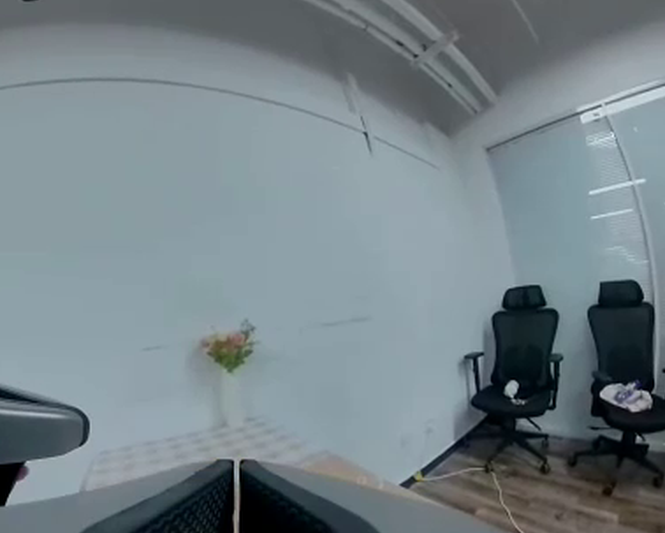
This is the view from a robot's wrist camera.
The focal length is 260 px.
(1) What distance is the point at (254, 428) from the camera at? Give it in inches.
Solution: 28.3
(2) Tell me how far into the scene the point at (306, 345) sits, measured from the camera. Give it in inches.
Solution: 40.6
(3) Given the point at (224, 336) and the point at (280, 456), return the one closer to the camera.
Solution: point at (280, 456)
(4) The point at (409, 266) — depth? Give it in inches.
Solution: 62.8
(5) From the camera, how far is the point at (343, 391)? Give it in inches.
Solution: 43.5
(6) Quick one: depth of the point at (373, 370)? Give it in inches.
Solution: 49.3
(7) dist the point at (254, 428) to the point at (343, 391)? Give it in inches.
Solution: 19.2
